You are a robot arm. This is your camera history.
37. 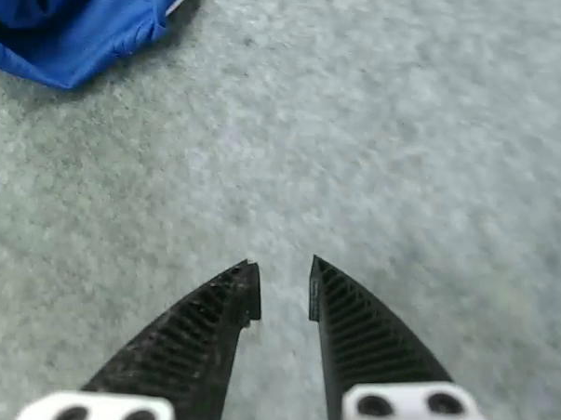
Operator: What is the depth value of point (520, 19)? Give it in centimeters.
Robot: ~16.5 cm
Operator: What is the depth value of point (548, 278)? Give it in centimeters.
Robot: ~17.4 cm
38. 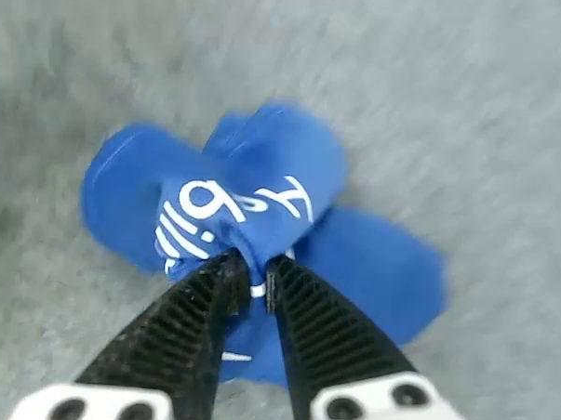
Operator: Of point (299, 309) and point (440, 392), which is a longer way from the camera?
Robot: Point (440, 392)
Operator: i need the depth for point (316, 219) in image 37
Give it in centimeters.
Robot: ~17.6 cm
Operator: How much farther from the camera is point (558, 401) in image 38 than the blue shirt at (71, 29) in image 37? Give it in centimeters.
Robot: 13.7 cm
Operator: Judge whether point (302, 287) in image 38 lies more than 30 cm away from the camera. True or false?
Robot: False
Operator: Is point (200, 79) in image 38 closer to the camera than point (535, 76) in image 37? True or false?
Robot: False
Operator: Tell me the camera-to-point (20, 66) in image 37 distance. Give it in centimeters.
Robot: ~17.4 cm
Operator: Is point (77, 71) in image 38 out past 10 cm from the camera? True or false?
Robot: True
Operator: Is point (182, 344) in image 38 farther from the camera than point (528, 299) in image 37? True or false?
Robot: False
